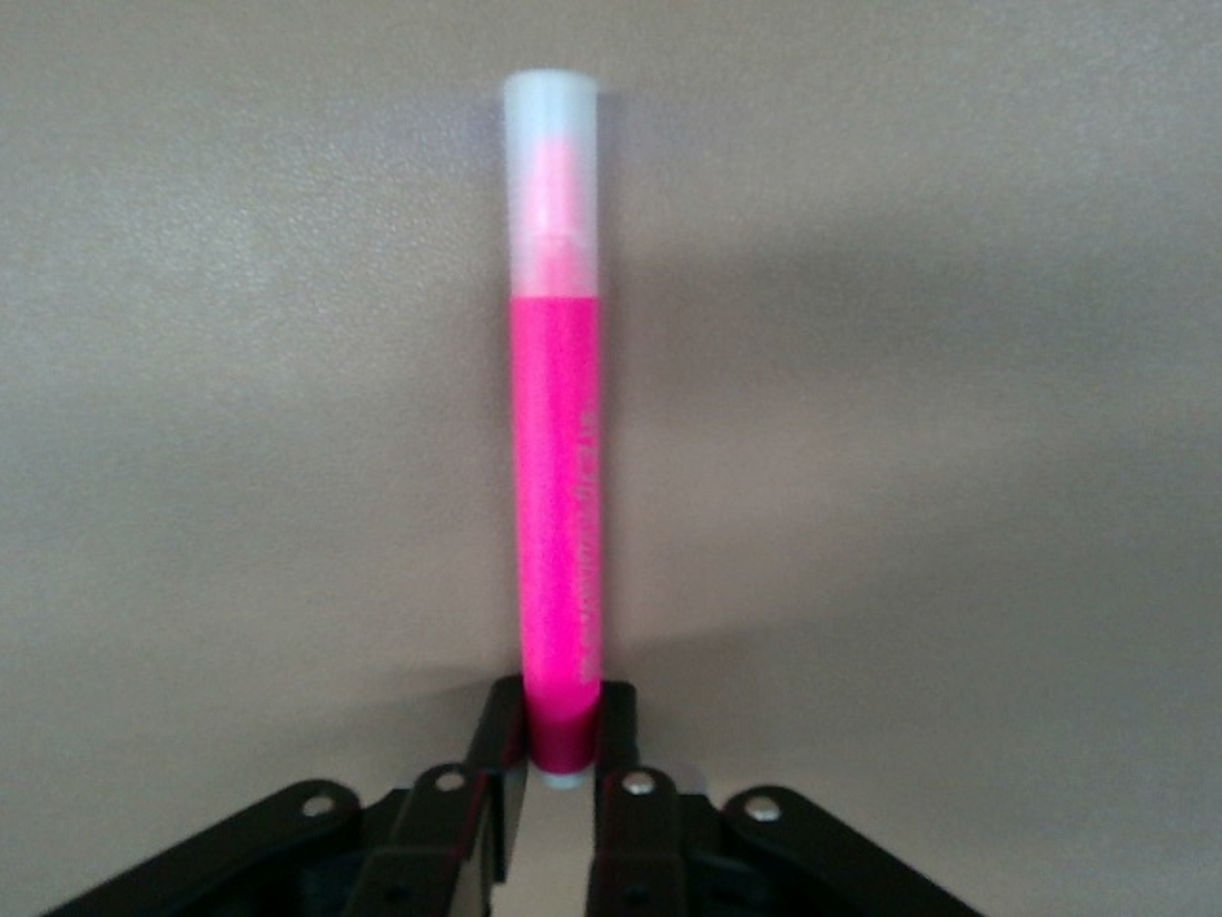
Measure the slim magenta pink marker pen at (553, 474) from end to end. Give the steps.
True span ≈ 13.1 cm
Opposite edges: (550, 71), (556, 782)
Span in the image = √((556 − 550)² + (782 − 71)²) = 711 px
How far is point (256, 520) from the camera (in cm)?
14.7
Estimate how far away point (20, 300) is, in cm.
13.6
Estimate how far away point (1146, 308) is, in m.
0.13
